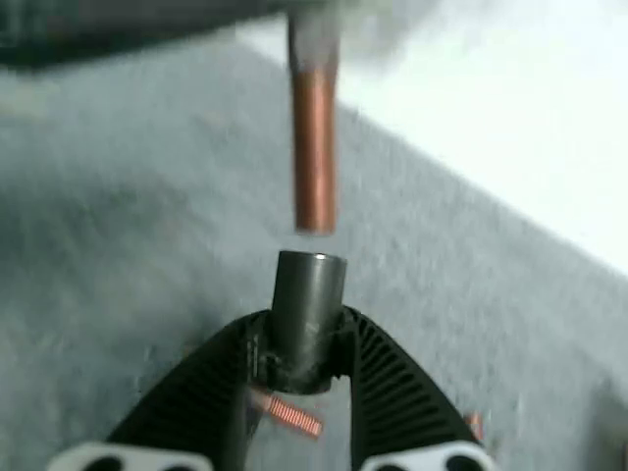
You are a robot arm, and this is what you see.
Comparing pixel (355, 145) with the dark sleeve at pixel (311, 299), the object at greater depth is pixel (355, 145).
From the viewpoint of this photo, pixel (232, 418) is 84 millimeters away.
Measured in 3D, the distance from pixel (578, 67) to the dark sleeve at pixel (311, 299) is 366 millimeters.
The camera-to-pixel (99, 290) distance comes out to 228 millimeters.
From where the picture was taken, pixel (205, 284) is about 253 millimeters away.
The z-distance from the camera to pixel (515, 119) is 409 millimeters.
